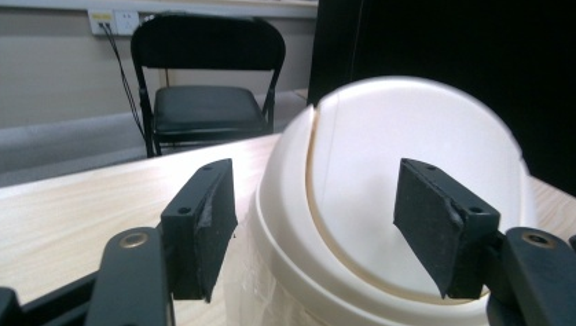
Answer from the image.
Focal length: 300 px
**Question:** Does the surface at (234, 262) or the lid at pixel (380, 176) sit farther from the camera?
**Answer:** Probably the surface at (234, 262).

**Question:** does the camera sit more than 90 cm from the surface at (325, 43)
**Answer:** yes

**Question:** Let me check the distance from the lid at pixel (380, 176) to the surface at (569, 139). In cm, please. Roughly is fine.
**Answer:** I'd say 129 cm.

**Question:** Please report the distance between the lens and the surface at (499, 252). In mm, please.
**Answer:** Close to 67 mm.

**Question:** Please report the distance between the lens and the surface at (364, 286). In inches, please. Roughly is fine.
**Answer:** Maybe 4 in.

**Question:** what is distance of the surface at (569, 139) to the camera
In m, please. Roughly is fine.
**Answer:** Depth: 1.01 m.

